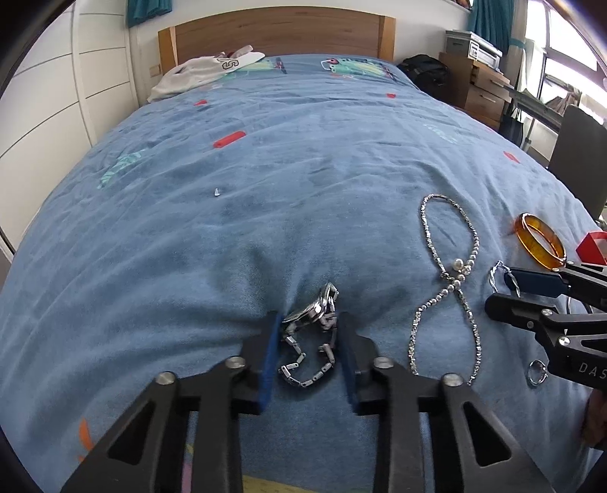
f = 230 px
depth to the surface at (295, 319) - 10.7 cm
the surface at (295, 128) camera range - 27.0 cm
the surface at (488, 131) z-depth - 44.9 cm
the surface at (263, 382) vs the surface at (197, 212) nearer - The surface at (263, 382)
